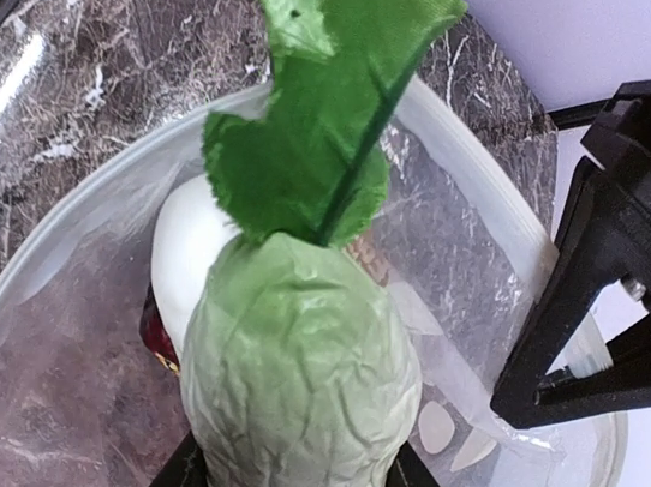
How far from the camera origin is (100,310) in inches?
8.77

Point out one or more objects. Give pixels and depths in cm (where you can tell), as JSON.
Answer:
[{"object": "white-green cabbage", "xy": [298, 371], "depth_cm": 6.5}, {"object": "white radish", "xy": [190, 239]}]

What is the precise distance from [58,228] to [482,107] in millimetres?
487

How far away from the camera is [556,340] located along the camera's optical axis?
0.302 ft

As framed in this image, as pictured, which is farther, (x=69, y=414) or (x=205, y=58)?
(x=205, y=58)

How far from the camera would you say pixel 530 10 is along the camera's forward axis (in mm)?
498

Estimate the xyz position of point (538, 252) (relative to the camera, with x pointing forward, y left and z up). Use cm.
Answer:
(9.3, -5.3, -0.2)

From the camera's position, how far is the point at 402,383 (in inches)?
2.81

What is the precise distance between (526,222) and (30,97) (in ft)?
0.87

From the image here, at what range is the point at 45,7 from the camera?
195mm

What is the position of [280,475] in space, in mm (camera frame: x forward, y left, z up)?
(66, 7, -42)

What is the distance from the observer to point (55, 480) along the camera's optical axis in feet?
0.64

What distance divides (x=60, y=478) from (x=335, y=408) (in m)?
0.25

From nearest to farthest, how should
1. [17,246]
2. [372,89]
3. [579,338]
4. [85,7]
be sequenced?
1. [372,89]
2. [579,338]
3. [17,246]
4. [85,7]

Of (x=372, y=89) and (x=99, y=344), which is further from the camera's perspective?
(x=99, y=344)

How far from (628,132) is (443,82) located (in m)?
0.40

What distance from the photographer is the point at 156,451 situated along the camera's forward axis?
0.781 feet

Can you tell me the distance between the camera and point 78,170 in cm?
21.6
